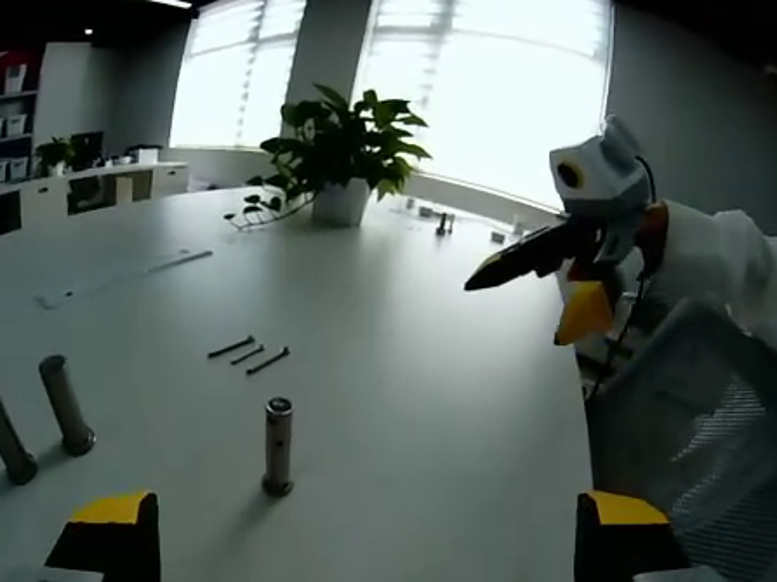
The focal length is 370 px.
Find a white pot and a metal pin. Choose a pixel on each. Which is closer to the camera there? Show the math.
White pot: pixel (339, 202), depth: about 84.1 cm
Metal pin: pixel (77, 431), depth: about 17.7 cm
Depths: 17.7 < 84.1
Closer to the camera: metal pin
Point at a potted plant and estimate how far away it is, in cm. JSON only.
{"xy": [343, 150], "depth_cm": 78.7}
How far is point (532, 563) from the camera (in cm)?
17.3
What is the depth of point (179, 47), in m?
2.819
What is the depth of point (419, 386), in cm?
32.5
